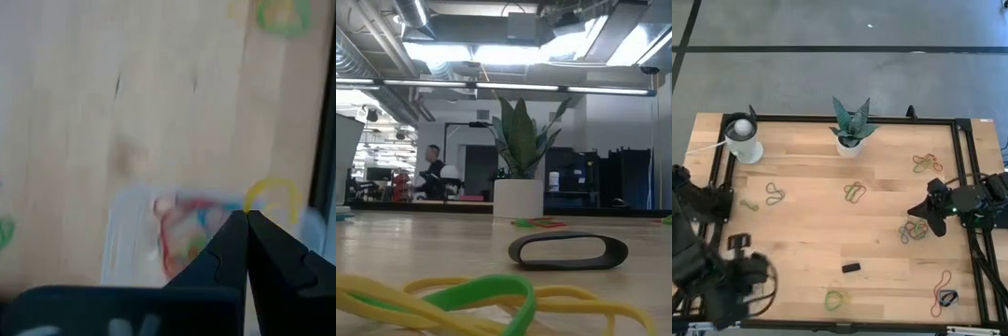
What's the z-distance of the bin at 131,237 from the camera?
36.3 cm
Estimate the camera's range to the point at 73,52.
36.2 cm
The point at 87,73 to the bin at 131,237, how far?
19.6 cm
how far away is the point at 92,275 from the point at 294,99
31.4 cm
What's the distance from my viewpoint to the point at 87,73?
36.1 cm
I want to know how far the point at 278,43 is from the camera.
32.8 cm
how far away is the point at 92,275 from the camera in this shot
37.2 cm
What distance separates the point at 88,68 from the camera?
36.0 cm
